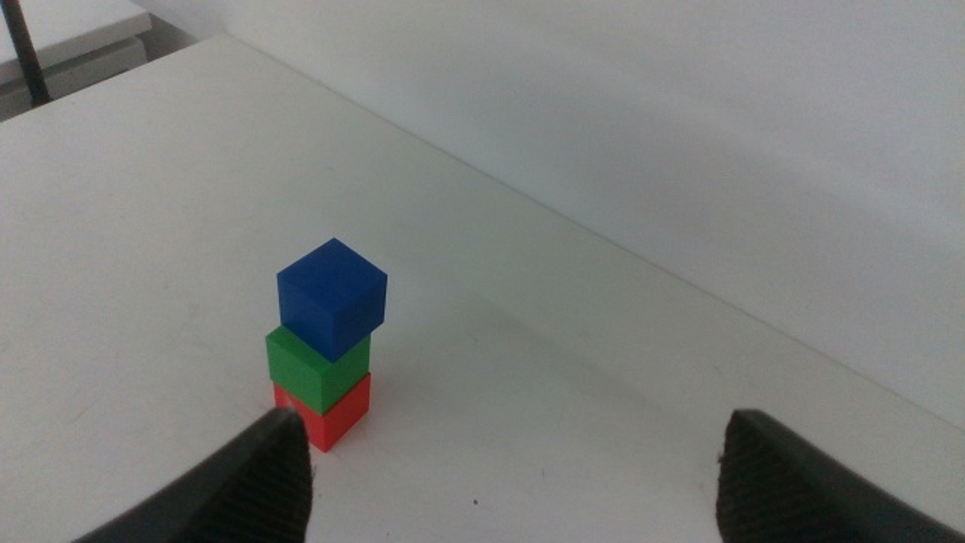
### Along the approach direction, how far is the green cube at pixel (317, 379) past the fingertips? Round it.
30 cm

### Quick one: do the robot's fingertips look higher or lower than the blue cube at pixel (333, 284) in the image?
Lower

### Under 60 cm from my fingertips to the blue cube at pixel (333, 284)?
Yes

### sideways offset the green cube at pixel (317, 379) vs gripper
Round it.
12 cm to the left

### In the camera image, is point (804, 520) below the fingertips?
Yes

